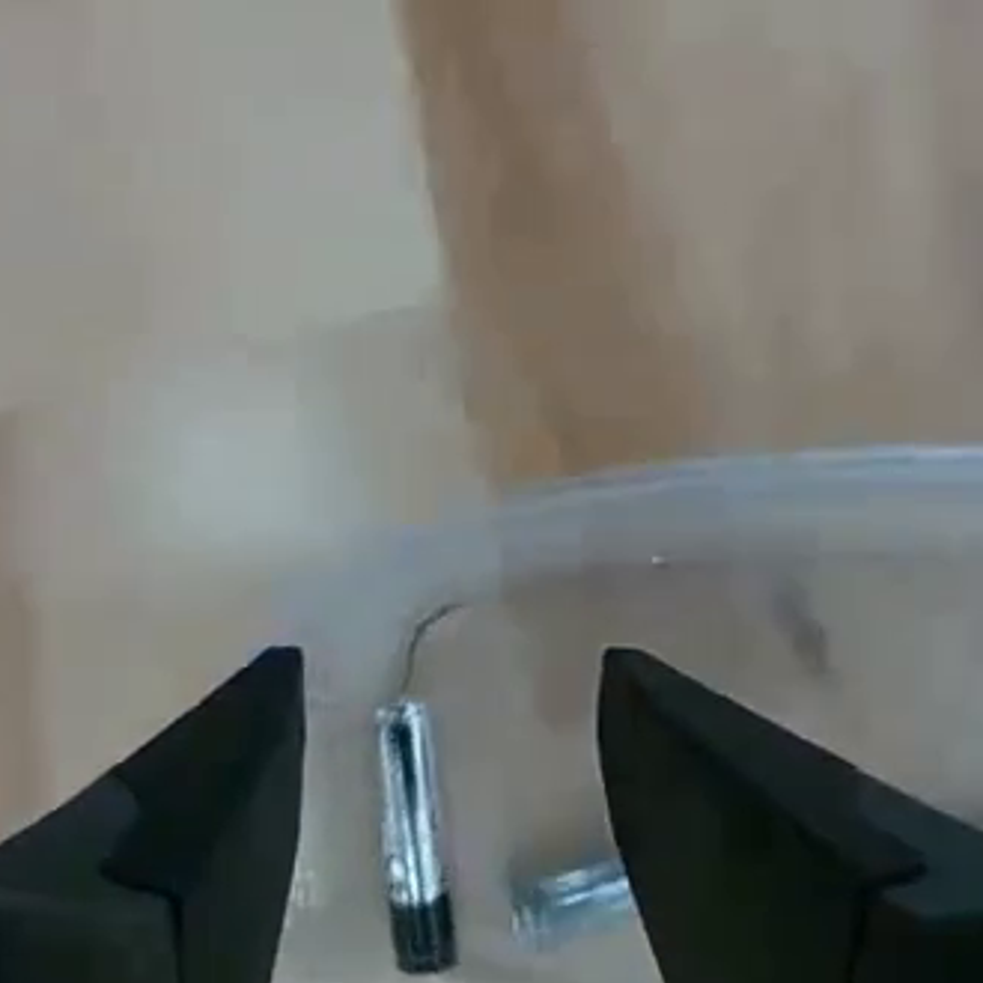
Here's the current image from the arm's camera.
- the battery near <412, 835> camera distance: 16.8 centimetres
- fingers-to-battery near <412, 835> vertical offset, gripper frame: 5.2 centimetres down
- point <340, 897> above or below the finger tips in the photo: below
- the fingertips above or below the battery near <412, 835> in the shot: above
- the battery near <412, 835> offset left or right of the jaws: 0.5 centimetres left
